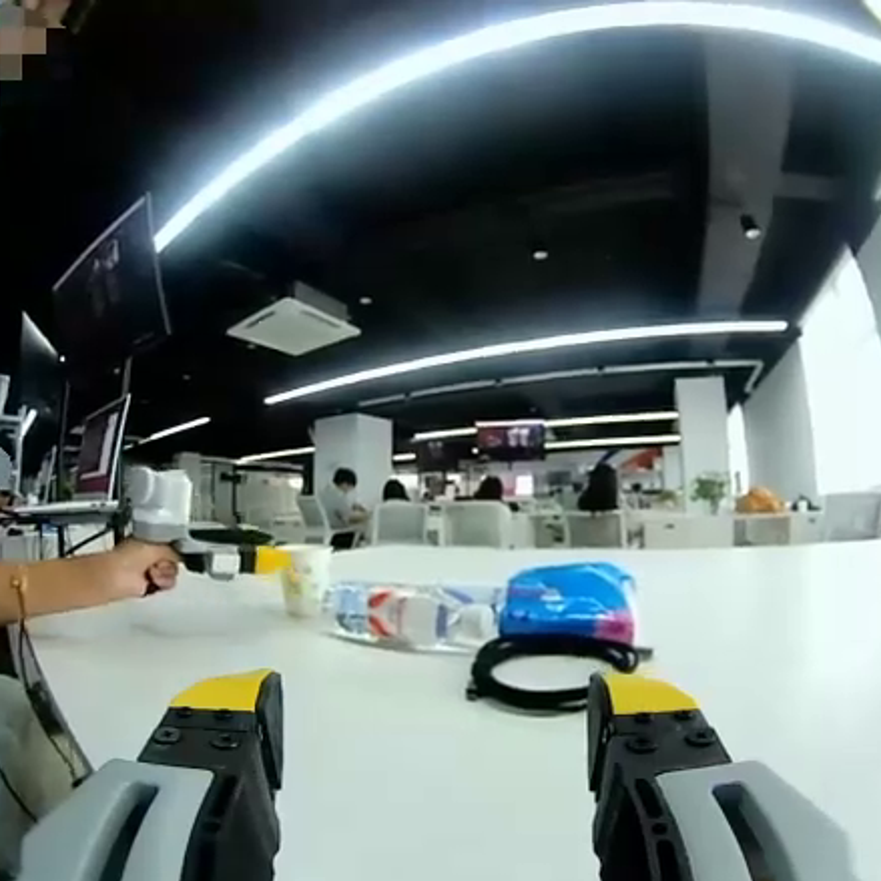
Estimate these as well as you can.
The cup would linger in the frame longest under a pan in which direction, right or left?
Left.

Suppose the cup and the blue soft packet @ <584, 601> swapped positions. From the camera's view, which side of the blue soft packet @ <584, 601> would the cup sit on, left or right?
Right.

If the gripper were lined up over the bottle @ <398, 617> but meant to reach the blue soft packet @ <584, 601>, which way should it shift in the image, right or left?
Right.

